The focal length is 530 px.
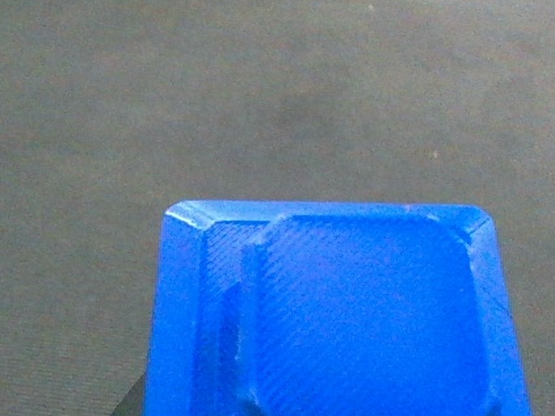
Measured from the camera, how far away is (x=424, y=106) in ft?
1.895

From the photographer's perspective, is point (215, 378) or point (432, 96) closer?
point (215, 378)

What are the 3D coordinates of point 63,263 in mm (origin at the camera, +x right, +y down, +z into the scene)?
(-144, 37, 351)

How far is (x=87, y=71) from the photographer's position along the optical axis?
23.25 inches

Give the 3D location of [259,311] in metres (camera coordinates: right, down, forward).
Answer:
(-0.002, 0.012, 0.060)

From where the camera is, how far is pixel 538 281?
36.9cm

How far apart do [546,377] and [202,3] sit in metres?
0.684

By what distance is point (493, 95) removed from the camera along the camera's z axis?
61.7 cm

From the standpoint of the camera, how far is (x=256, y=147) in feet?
1.589

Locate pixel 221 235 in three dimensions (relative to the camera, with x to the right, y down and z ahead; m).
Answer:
(-0.007, 0.004, 0.067)

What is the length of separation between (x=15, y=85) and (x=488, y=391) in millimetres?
594

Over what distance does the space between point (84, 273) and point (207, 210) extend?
302 millimetres

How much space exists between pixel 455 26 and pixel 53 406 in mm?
743

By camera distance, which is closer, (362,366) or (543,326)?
(362,366)

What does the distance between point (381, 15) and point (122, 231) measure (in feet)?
1.938

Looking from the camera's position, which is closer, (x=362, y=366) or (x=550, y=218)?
(x=362, y=366)

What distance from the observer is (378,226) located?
0.067 meters

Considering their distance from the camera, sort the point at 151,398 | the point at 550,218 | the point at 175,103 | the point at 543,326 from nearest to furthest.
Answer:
the point at 151,398, the point at 543,326, the point at 550,218, the point at 175,103

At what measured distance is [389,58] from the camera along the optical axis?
67.8cm

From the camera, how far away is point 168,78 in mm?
588

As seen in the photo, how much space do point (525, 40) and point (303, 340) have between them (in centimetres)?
83.3

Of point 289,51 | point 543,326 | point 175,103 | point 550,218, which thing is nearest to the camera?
point 543,326

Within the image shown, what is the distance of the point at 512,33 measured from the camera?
2.598ft
